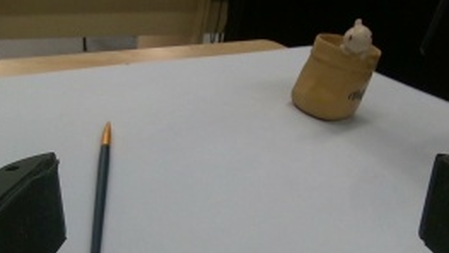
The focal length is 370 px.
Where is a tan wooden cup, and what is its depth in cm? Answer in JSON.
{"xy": [335, 77], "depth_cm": 38.8}
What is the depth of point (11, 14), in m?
1.395
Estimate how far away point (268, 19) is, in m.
1.502
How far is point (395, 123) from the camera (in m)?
0.441
